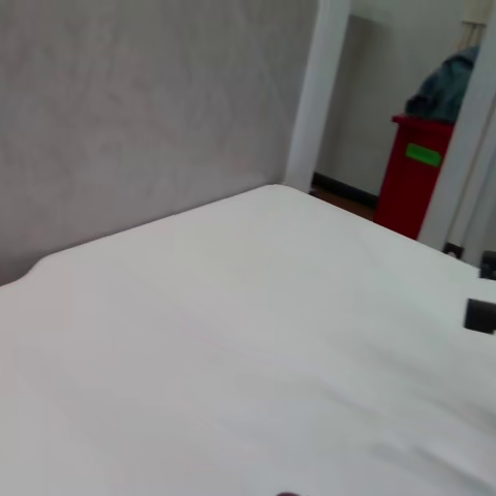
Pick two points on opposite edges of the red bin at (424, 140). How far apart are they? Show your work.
Real size ≈ 16.9 cm
Edge pixels: (386, 172), (435, 182)
Apparent size = sqrt((435 - 386)^2 + (182 - 172)^2) = 50 px
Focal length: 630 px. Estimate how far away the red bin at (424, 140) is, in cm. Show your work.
Depth = focal length * real size / apparent size = 630 * 16.9 / 50 = 212.9 cm
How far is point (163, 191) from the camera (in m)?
0.751
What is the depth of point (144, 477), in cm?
41.1
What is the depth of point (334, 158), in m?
3.135
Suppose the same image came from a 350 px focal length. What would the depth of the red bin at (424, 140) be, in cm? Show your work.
Depth = focal length * real size / apparent size = 350 * 16.9 / 50 = 118.3 cm
